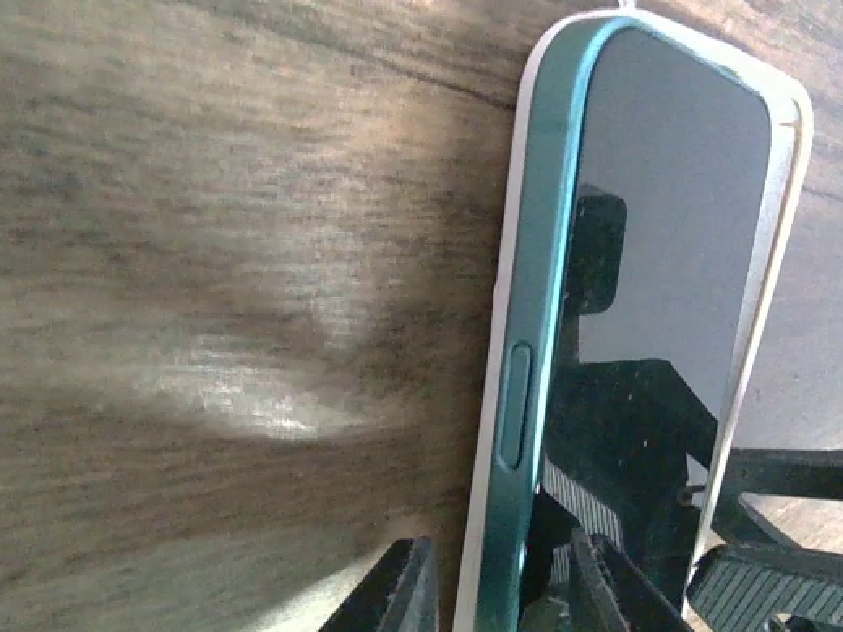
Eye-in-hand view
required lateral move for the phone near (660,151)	right
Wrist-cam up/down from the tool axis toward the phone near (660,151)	up
